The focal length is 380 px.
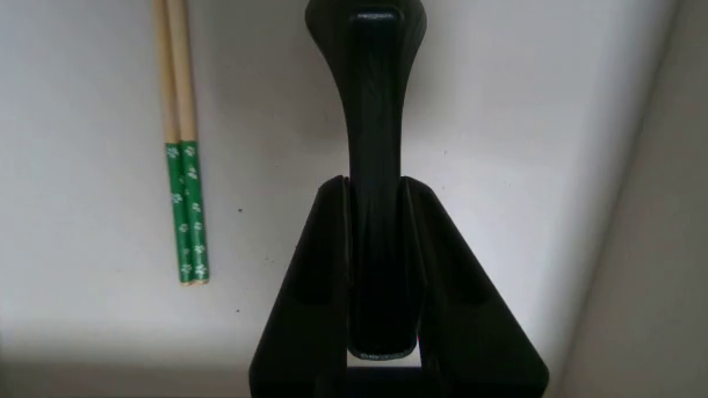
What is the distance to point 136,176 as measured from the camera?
0.193 meters

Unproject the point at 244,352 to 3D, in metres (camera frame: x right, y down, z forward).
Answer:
(-0.066, 0.092, 0.226)

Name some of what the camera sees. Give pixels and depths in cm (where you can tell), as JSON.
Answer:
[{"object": "black utensil", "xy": [371, 85]}, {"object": "chopsticks", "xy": [181, 142], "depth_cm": 18.6}]

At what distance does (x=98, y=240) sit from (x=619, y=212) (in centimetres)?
28.0

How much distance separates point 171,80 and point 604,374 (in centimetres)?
26.8

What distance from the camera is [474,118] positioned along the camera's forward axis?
0.187 metres

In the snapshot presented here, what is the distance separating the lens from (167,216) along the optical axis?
201 millimetres

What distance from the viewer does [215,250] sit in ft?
0.682

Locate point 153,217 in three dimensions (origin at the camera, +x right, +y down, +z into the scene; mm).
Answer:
(-107, 10, 201)

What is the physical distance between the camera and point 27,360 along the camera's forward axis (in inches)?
8.55

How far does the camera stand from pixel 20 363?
21.8cm

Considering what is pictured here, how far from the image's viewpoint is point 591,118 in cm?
19.1

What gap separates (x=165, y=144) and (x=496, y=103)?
0.164m

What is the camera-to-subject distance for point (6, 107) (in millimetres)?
175

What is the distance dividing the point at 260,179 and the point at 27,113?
0.373 ft
